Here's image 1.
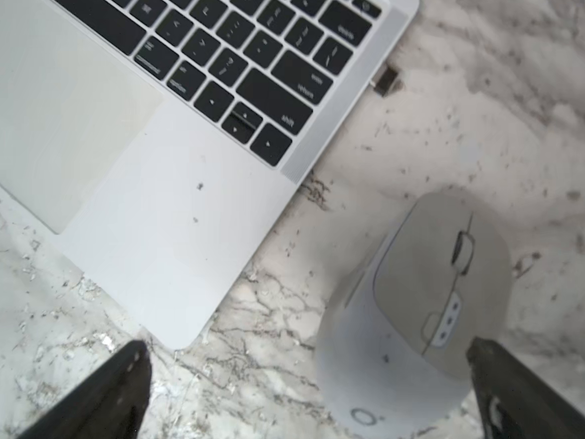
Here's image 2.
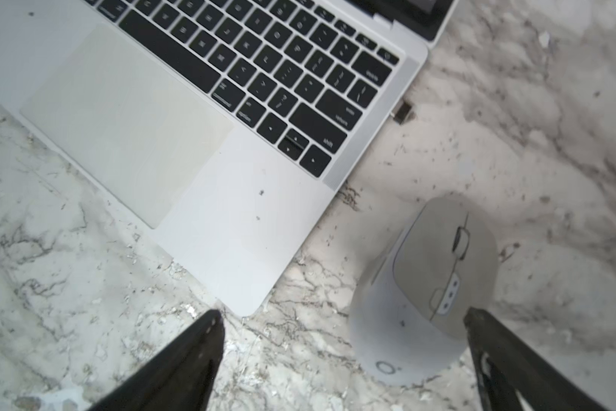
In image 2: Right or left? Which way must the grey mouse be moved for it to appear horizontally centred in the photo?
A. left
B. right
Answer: A
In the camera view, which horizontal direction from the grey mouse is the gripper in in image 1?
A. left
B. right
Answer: A
